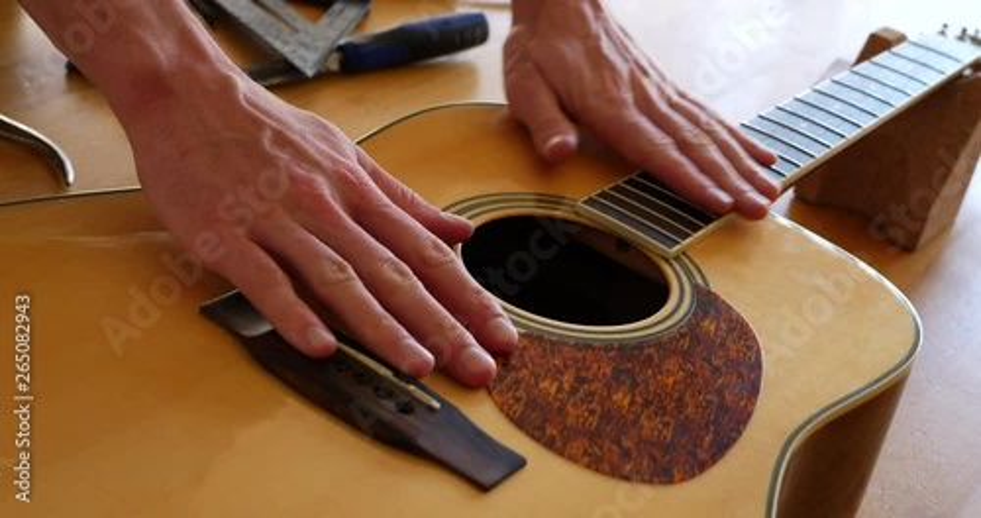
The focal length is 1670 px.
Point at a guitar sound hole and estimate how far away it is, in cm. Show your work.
Position in the image: (564, 271)
Edge pixels: (464, 246), (666, 297)
Apparent size = √((666 - 464)² + (297 - 246)²) = 208 px
Real size ≈ 10.3 cm
Depth = focal length × real size / apparent size = 1670 × 10.3 / 208 = 82.7 cm
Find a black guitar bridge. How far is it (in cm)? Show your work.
Position in the image: (373, 397)
Edge pixels: (205, 307), (515, 471)
Apparent size = √((515 - 205)² + (471 - 307)²) = 351 px
Real size ≈ 14.2 cm
Depth = focal length × real size / apparent size = 1670 × 14.2 / 351 = 67.6 cm
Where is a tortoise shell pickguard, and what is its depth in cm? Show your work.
Position in the image: (638, 395)
Edge pixels: (501, 409), (760, 381)
Apparent size = √((760 - 501)² + (409 - 381)²) = 261 px
Real size ≈ 10.8 cm
Depth = focal length × real size / apparent size = 1670 × 10.8 / 261 = 69.1 cm
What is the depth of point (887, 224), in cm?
95.8
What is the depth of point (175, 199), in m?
0.72
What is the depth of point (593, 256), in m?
0.82
